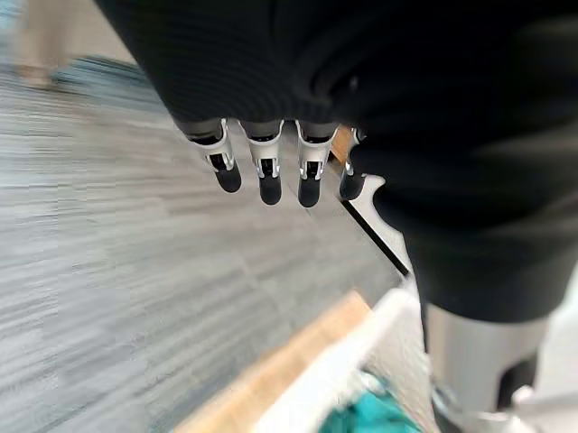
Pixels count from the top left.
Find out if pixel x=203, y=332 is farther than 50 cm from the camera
yes
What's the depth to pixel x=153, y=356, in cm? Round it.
62 cm
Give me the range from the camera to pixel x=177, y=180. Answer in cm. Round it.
95 cm
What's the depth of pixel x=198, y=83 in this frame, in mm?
74 mm
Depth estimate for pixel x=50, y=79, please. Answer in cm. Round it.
90 cm
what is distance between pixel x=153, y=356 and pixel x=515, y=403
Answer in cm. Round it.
69 cm
